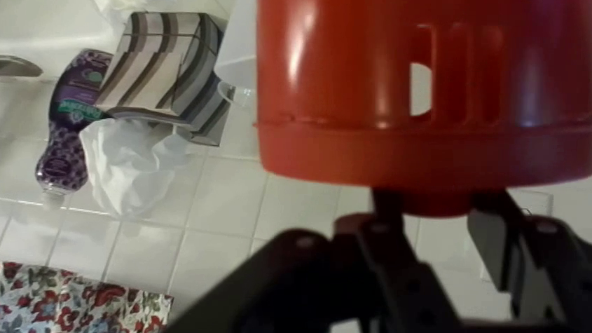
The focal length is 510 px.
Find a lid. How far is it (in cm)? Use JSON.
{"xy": [341, 52], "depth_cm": 13.4}
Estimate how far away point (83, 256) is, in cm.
79.0
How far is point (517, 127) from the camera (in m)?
0.13
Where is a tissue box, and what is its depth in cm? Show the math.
Pixel: (152, 66)
Edge pixels: (155, 123), (182, 12)
Apparent span = sqrt((182 - 155)^2 + (123 - 12)^2) = 114 px
True span ≈ 13.7 cm
Depth = focal length * true span / apparent span = 510 * 13.7 / 114 = 61.3 cm
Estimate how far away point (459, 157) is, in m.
0.13
